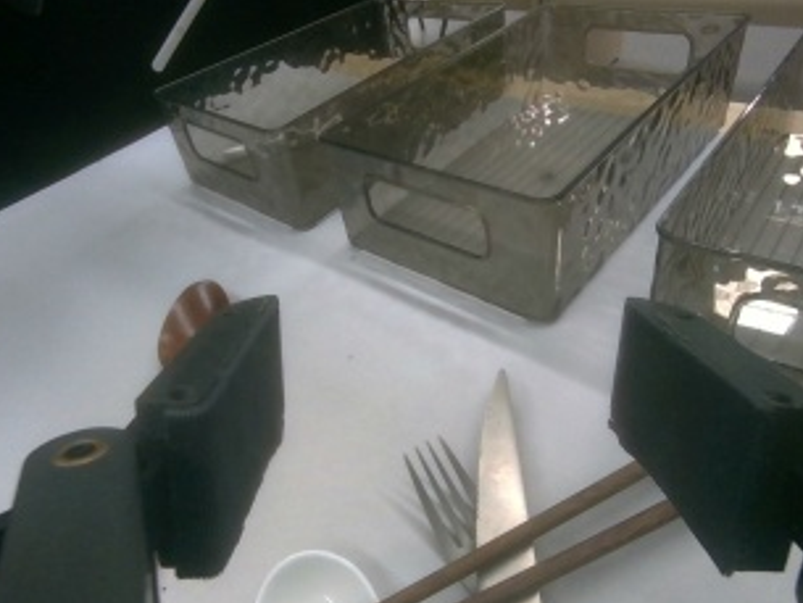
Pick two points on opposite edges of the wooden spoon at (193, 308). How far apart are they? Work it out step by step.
Real size ~ 4.5 cm
Endpoints: (159, 342), (218, 285)
Size in the image = sqrt((218 - 159)**2 + (342 - 285)**2) = 82 px
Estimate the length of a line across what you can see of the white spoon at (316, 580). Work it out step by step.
Real size ~ 3.6 cm
Endpoints: (264, 580), (369, 580)
Size in the image = 369 - 264 = 105 px
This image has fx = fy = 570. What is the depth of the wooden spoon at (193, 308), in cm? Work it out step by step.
Distance = focal length * real size / size in the image = 570 * 4.5 / 82 = 31.3 cm
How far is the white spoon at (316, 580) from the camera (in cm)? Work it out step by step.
Distance = focal length * real size / size in the image = 570 * 3.6 / 105 = 19.5 cm
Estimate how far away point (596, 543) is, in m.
0.195
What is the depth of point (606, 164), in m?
0.271
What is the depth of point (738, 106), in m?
0.441
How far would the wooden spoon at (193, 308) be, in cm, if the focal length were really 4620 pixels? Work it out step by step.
Distance = focal length * real size / size in the image = 4620 * 4.5 / 82 = 253.5 cm
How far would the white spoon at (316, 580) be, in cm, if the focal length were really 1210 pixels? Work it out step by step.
Distance = focal length * real size / size in the image = 1210 * 3.6 / 105 = 41.5 cm
